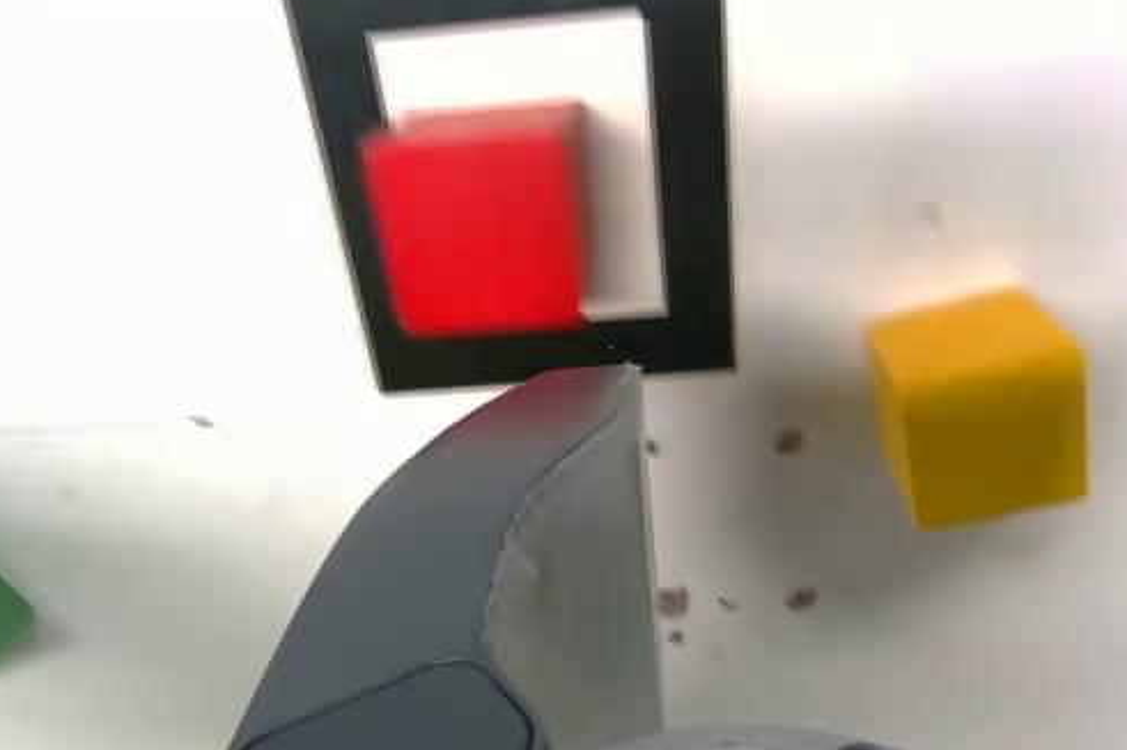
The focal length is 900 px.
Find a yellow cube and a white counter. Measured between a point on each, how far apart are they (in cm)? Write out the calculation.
Yellow cube: pixel (976, 404), depth: about 19.7 cm
White counter: pixel (1098, 115), depth: about 20.4 cm
Gap in the image plane: about 7.4 cm
Depth gap = 20.4 - 19.7 = 0.7 cm
Distance = sqrt(gap in the image plane^2 + depth gap^2) = sqrt(7.4^2 + 0.7^2) = 7.4 cm
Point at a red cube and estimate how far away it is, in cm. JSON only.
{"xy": [476, 219], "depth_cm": 17.9}
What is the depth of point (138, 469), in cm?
26.1
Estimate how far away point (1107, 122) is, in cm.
20.5
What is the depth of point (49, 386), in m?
0.248
